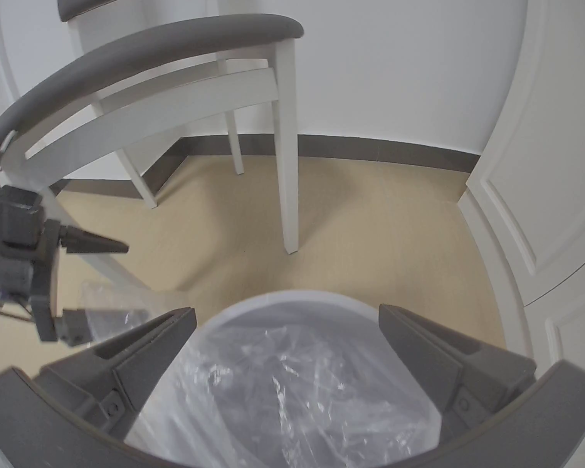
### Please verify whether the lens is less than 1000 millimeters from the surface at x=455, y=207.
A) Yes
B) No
A)

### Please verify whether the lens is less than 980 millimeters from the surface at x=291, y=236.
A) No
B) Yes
B)

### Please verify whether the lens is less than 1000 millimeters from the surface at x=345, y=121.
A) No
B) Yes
B)

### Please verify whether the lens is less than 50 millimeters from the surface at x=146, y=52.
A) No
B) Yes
A)

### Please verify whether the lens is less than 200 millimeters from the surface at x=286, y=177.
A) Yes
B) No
B)

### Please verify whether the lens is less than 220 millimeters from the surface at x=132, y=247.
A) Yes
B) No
B)

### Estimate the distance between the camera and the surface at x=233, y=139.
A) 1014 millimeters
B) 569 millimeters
B)

